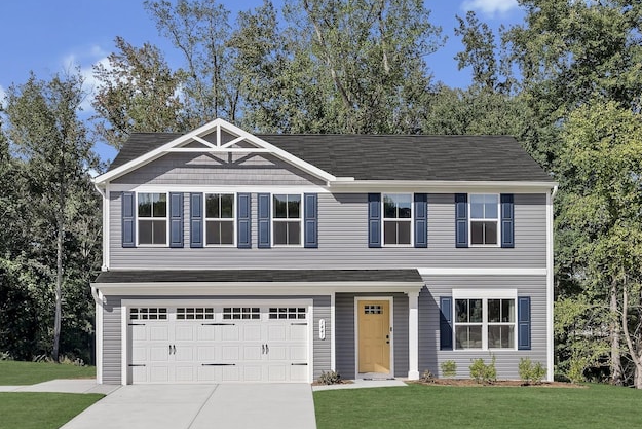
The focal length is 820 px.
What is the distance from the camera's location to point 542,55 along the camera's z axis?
120ft

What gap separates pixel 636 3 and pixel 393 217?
1878 cm

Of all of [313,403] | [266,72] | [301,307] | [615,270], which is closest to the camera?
[313,403]

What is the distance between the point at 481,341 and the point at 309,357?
5.20 metres

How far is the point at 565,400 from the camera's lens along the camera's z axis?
779 inches

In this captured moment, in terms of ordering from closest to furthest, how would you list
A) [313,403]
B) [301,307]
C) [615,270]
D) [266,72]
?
[313,403], [301,307], [615,270], [266,72]

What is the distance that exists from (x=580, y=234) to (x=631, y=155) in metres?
7.59

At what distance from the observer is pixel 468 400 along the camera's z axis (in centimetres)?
1938

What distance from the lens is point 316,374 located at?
23109 mm

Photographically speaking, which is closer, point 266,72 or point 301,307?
point 301,307

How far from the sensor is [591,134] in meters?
28.0

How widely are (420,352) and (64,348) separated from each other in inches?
984

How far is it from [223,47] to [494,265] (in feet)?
80.4

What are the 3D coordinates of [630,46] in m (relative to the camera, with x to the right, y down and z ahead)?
(13.50, -7.31, 35.79)

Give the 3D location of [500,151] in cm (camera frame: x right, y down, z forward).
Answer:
(594, -207, 2708)

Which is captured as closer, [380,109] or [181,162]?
[181,162]

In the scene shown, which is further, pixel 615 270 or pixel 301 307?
pixel 615 270

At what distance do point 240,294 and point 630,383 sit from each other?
18241 millimetres

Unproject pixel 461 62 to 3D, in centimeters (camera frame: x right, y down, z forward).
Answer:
(894, -966, 5207)

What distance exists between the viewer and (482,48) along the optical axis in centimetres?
5185

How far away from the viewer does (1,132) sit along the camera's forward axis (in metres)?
38.6

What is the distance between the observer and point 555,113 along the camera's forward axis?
118ft

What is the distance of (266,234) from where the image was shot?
24311 millimetres
